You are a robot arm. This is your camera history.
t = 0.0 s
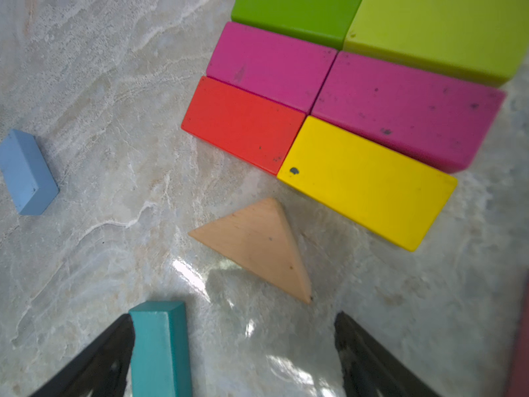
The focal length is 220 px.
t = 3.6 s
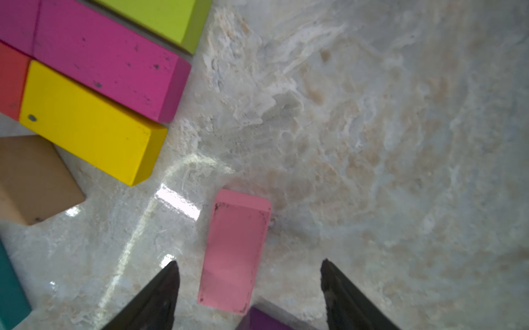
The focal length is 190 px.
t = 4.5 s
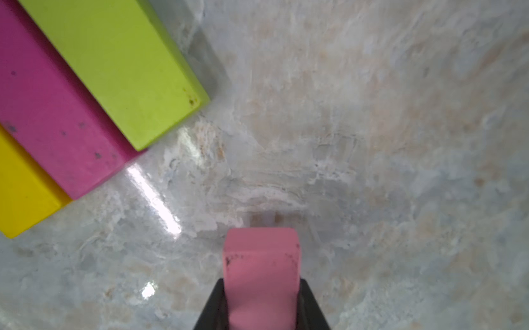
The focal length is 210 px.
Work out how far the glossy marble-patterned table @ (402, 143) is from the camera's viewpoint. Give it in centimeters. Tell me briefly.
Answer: Estimated at 9.5 centimetres.
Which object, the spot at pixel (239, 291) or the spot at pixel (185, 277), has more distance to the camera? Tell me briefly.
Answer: Farther: the spot at pixel (185, 277)
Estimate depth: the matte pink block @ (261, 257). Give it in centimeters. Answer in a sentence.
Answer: The depth is 7.9 centimetres.
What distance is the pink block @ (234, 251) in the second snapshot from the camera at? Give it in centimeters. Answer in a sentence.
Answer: I'd estimate 9.6 centimetres.
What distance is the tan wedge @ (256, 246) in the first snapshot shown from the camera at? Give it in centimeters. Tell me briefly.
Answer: 9.1 centimetres, roughly.
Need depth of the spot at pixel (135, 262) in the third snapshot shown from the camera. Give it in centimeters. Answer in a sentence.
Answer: I'd say 10.7 centimetres.
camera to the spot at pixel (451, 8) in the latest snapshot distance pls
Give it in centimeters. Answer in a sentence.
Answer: Its depth is about 8.1 centimetres.
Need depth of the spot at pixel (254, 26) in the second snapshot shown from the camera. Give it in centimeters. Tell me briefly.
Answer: Roughly 8.8 centimetres from the viewpoint.
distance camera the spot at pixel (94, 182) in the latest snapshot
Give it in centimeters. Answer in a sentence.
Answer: The spot at pixel (94, 182) in the latest snapshot sits about 7.9 centimetres away.
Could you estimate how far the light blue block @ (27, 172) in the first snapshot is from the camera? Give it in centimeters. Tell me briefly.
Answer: 14.3 centimetres.
